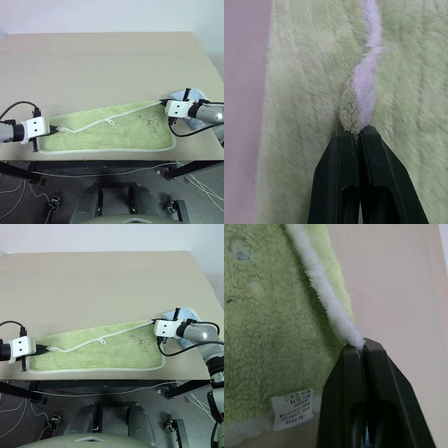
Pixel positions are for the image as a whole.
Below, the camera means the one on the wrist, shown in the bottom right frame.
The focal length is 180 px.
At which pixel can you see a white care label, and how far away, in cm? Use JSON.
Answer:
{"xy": [291, 408], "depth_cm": 9.0}

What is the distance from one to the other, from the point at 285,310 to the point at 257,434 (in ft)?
0.19

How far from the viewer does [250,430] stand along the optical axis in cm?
7.9

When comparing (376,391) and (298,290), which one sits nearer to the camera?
(376,391)

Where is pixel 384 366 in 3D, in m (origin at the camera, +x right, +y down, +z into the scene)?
(0.018, 0.011, 0.069)

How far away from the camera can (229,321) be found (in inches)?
3.00

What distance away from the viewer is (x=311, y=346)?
0.326ft

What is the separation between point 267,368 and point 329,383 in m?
0.03

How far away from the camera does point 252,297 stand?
3.27 inches

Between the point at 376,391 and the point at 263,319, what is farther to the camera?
the point at 263,319

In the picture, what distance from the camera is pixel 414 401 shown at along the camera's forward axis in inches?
2.40

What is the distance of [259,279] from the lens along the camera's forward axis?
86 mm

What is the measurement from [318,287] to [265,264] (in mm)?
27

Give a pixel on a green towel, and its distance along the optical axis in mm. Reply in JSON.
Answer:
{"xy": [330, 303], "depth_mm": 95}

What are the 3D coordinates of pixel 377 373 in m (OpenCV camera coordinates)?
(0.015, 0.013, 0.066)

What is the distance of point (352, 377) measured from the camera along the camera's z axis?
0.209ft

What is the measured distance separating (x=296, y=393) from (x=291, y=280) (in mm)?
57

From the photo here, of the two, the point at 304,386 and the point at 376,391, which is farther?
the point at 304,386

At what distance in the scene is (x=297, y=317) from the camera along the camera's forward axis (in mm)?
95
